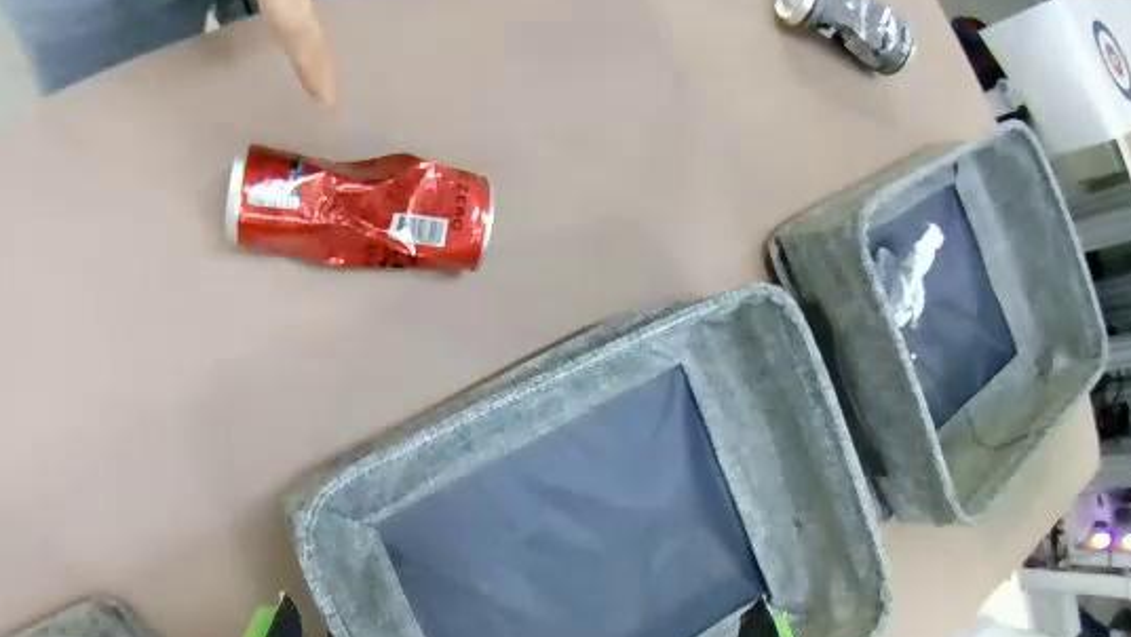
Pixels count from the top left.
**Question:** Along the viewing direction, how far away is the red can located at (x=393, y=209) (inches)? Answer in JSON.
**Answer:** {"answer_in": 14.8}

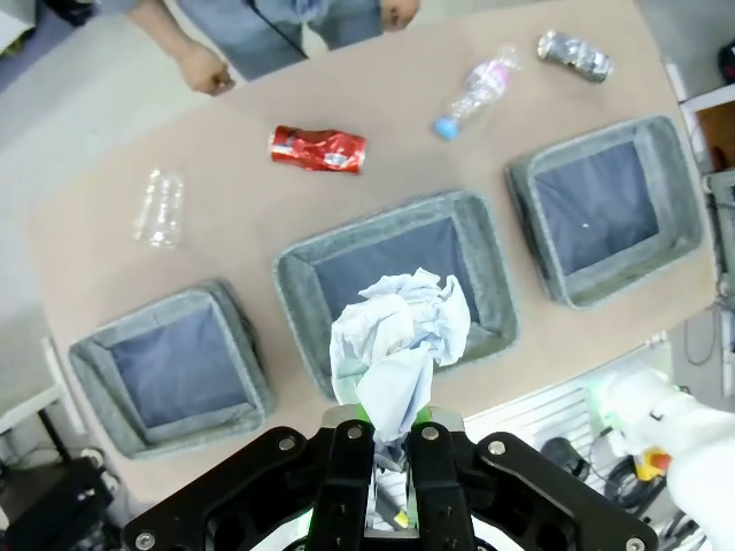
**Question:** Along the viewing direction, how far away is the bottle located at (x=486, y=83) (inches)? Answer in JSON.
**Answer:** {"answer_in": 19.8}

